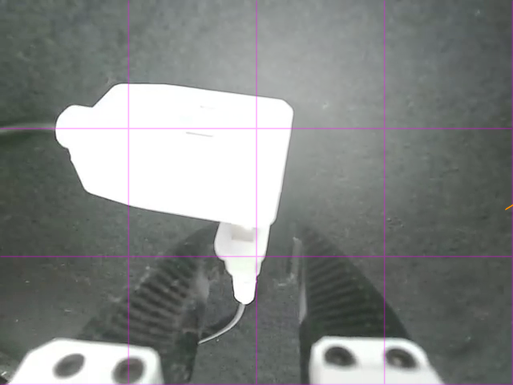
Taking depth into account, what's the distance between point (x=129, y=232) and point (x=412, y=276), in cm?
10.3 cm or so.

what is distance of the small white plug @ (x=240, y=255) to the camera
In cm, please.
It's about 10.9 cm away.

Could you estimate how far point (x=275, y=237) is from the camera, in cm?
Roughly 12.6 cm.

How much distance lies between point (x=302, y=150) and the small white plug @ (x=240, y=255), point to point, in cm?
Close to 3.6 cm.

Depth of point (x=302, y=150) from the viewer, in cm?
Maybe 10.2 cm.

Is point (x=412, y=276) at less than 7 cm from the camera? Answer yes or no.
no

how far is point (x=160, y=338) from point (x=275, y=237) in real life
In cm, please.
~5.5 cm

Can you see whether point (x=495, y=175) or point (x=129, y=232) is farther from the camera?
Point (x=129, y=232) is farther.

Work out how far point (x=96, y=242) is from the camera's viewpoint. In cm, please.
14.3 cm.

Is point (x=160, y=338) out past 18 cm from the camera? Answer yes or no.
no

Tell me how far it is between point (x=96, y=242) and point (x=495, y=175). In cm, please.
Roughly 13.6 cm in a straight line.

